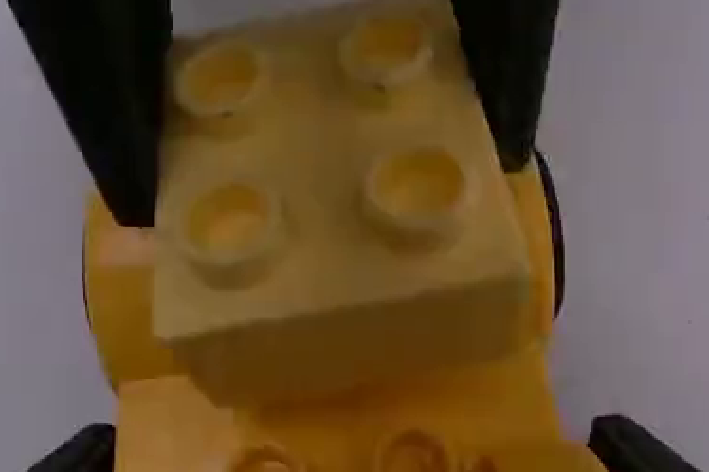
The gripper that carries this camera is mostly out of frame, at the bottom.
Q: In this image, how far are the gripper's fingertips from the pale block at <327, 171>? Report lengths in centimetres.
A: 4.2
